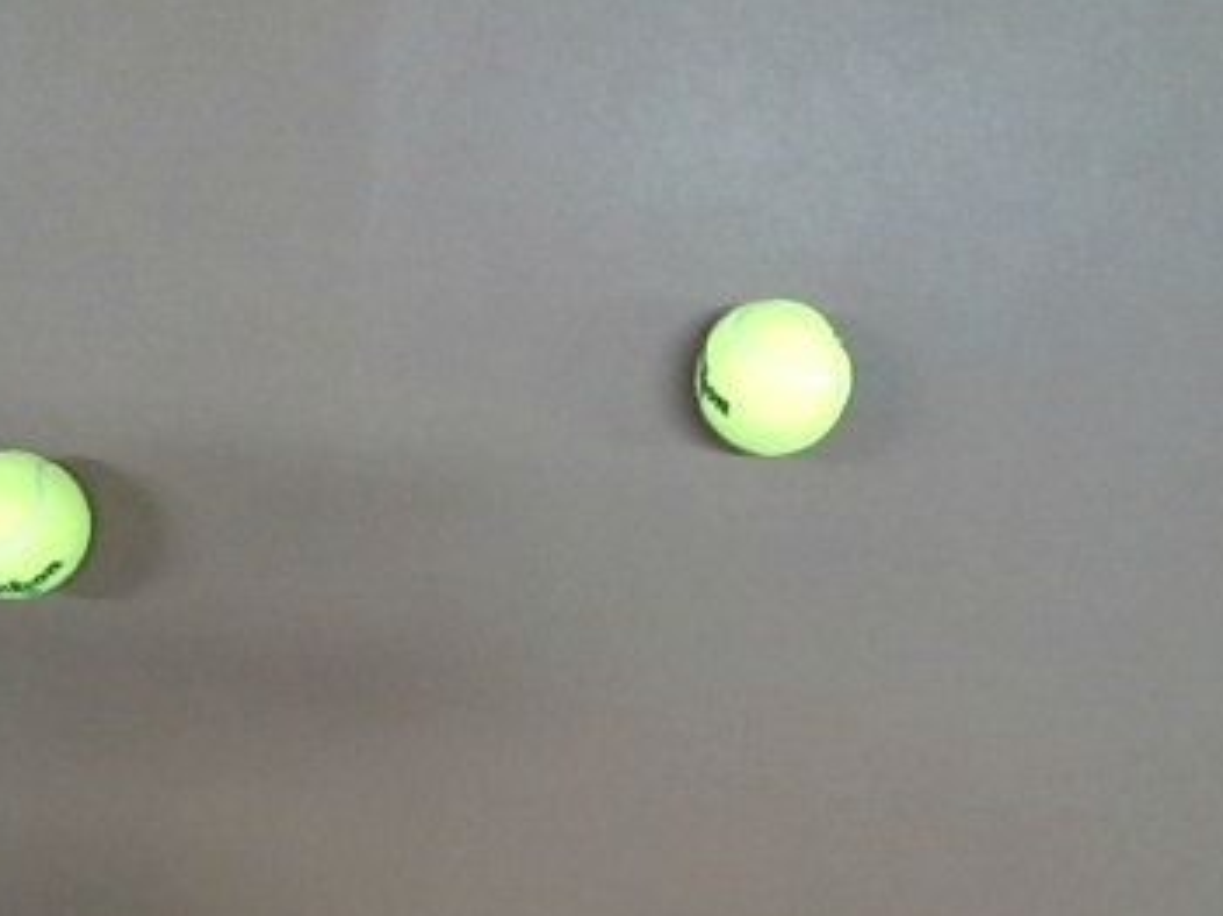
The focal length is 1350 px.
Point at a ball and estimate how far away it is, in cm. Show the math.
Position in the image: (775, 377)
Opposite edges: (698, 377), (851, 377)
Size in pixels = 851 - 698 = 153 px
Real size: about 6.6 cm
Depth = focal length * real size / size in pixels = 1350 * 6.6 / 153 = 58.2 cm
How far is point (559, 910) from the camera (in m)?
0.699
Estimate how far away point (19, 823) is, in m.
0.696
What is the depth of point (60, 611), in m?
0.668
